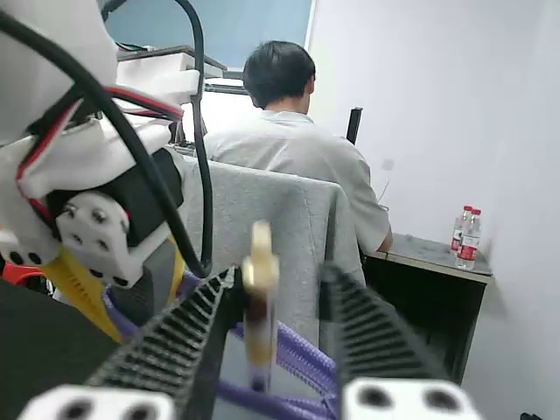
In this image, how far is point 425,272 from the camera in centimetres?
155.0

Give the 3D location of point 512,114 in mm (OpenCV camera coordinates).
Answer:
(1015, -390, 1706)

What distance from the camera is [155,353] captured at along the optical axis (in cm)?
9.0

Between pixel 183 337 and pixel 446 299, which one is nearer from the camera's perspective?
pixel 183 337

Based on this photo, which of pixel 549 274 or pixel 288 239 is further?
pixel 549 274

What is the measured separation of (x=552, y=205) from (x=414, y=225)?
0.626 meters

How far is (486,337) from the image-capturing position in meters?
1.521

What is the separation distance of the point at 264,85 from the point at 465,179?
1.208 meters

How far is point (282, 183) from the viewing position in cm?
59.4

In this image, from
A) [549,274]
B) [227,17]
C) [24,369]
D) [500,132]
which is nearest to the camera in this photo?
[24,369]

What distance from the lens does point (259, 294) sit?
12.5 centimetres

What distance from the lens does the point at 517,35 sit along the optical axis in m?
1.684

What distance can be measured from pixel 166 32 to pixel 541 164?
2.230 m

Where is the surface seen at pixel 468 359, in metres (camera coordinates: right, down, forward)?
(0.763, 0.606, 1.571)

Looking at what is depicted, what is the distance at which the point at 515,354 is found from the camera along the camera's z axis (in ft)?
4.566

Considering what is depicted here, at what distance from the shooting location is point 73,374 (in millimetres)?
378

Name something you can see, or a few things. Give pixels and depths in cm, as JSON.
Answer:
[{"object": "pencil", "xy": [260, 297], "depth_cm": 12.6}]

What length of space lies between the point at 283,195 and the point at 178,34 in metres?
2.300
